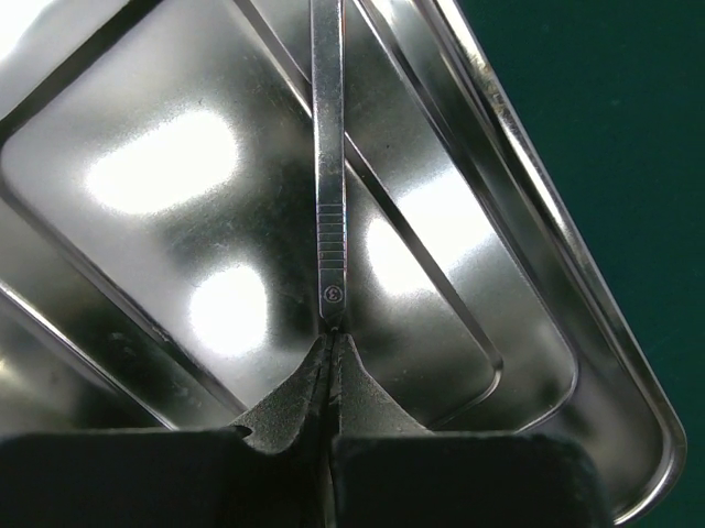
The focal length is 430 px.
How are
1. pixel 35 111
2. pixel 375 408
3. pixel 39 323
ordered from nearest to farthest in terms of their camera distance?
1. pixel 375 408
2. pixel 35 111
3. pixel 39 323

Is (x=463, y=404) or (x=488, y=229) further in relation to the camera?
(x=463, y=404)

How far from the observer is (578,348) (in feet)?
0.54

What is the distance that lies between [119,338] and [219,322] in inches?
1.42

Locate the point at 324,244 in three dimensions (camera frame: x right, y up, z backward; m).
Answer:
(-0.011, 0.007, -0.140)

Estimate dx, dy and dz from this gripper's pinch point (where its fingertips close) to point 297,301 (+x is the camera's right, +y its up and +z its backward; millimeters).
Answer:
(-13, 12, -2)

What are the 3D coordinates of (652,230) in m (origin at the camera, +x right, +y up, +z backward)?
(0.102, 0.013, -0.149)

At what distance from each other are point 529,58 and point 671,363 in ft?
0.44

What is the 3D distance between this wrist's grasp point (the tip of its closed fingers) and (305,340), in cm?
1.4

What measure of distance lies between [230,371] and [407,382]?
0.07 metres

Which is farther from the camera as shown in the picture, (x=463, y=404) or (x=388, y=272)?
(x=463, y=404)

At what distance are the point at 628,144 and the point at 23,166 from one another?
188mm

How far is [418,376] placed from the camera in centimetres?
16.4

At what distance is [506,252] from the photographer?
14.7cm

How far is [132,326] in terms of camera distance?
0.490 ft

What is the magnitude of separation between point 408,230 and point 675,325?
0.11 m

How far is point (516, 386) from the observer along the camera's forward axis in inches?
6.66

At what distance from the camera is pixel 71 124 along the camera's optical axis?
0.406ft

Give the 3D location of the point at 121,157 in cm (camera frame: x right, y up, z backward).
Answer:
(-7.2, 3.3, -12.8)

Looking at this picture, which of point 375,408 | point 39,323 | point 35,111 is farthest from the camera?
point 39,323

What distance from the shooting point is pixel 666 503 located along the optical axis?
20.1cm

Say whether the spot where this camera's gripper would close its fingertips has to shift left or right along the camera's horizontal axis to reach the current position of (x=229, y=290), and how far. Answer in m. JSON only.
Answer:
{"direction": "left", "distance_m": 0.036}

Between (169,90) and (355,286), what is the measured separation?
0.271ft

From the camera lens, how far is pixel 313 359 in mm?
115

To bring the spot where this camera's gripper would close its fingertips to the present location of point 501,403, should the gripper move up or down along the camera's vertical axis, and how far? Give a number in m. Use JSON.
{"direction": "down", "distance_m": 0.030}

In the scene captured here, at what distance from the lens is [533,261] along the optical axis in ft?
0.49

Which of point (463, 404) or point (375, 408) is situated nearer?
point (375, 408)
